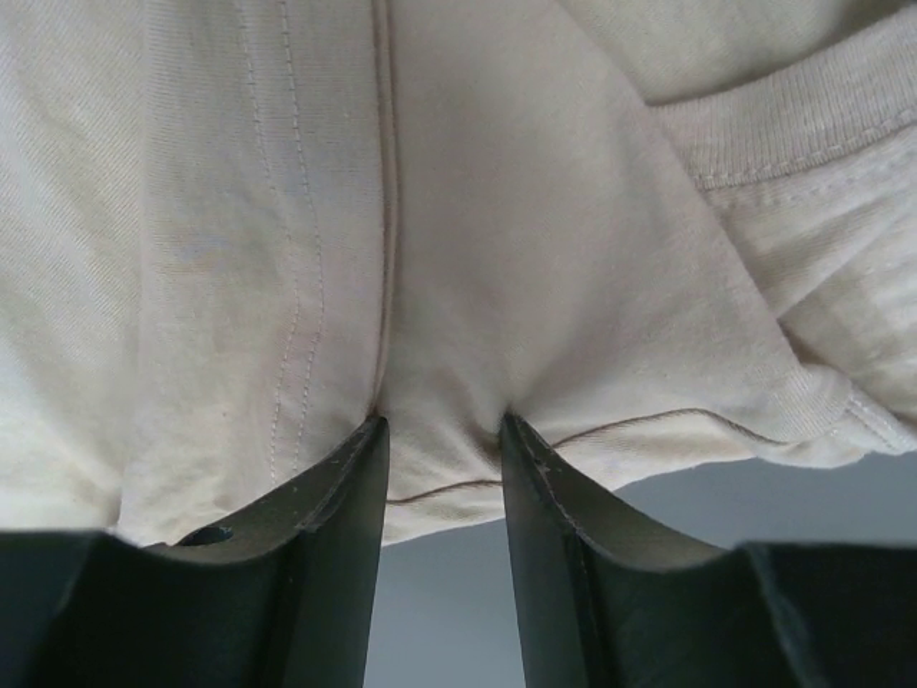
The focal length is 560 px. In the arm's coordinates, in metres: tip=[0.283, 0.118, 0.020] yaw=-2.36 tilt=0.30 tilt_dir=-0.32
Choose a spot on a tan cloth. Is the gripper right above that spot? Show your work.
Tan cloth: at (474, 215)
Where the gripper would land: (445, 420)
Error right in the image ≈ 0.006 m
Error up in the image ≈ 0.056 m
Image right, in the arm's axes = (cos(yaw), sin(yaw)) = (cos(-2.36), sin(-2.36)) = (-0.710, -0.704)
Image up, in the arm's axes = (-sin(yaw), cos(yaw)) = (0.704, -0.710)
Move = error right × image right + error up × image up = 0.006 × (-0.710, -0.704) + 0.056 × (0.704, -0.710) = (0.035, -0.044) m
Goal = tip + move = (0.283, 0.118) + (0.035, -0.044) = (0.318, 0.074) m
Distance to move = √(0.035² + (-0.044)²) = 0.056 m
Lined up (within 0.02 m)? 0.056 ≥ 0.02, so no
